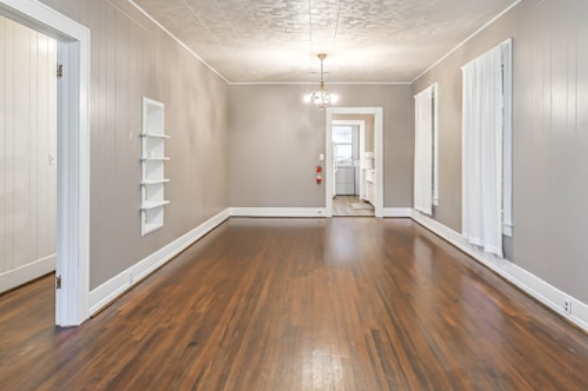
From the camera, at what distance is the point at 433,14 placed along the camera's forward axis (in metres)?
3.79

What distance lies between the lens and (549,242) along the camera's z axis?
3.16m

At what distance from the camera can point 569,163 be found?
2869 millimetres

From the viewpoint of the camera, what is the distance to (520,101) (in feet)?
11.6

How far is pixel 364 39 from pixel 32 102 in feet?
12.4

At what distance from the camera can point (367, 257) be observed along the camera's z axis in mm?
4827

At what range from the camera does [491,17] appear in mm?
3884

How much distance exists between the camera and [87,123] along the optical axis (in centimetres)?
295

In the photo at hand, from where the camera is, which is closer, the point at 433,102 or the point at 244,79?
the point at 433,102

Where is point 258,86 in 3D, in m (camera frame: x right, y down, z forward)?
(-0.72, -2.25, 7.64)

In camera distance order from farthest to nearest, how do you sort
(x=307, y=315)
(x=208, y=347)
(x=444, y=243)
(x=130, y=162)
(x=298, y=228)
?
(x=298, y=228) → (x=444, y=243) → (x=130, y=162) → (x=307, y=315) → (x=208, y=347)

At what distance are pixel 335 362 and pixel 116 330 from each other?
159cm

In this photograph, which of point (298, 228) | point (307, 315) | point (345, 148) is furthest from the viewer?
point (345, 148)

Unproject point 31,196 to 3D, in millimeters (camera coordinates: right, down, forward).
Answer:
(-2662, -4, 3993)

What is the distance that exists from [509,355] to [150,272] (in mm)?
3358

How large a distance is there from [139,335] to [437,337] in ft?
6.84

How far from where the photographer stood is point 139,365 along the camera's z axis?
7.98ft

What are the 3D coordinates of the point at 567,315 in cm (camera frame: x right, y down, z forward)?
(209, 90, 294)

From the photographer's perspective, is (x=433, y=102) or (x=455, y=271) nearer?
(x=455, y=271)

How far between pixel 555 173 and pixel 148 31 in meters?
4.09

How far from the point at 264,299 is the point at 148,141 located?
223cm

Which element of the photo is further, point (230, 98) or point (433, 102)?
point (230, 98)

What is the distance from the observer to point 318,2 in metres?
3.48
